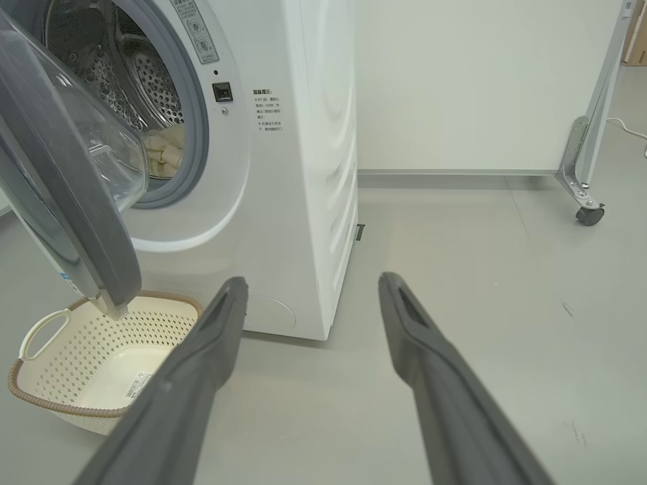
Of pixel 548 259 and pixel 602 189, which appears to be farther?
pixel 602 189

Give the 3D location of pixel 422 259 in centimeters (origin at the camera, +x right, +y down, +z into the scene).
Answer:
(24.8, 4.3, 84.5)

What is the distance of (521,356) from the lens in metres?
0.61

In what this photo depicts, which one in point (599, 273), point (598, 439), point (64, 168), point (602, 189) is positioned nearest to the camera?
point (64, 168)

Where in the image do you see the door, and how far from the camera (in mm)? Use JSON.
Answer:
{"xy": [52, 174], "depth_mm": 214}

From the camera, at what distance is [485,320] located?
26.75 inches

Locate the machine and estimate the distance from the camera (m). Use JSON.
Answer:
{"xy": [307, 168], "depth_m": 0.429}

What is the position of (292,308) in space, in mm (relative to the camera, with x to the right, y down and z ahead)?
(-55, 116, 592)

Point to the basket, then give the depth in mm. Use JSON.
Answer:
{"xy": [106, 341], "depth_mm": 665}

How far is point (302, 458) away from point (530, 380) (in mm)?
399

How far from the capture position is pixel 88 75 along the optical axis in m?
0.63

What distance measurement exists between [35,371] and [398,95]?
1027mm

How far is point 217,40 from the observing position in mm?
359

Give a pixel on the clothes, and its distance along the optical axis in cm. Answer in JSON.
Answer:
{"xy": [164, 157], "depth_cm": 60.5}

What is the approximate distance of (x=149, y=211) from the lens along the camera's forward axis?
0.55 m

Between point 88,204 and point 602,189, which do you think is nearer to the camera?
point 88,204

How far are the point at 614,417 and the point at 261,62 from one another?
70.6 centimetres

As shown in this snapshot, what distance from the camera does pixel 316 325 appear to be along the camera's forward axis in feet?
1.99

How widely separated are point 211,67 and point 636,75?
2.78m

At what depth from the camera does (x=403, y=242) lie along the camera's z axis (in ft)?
2.98

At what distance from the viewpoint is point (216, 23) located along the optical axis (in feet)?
1.13
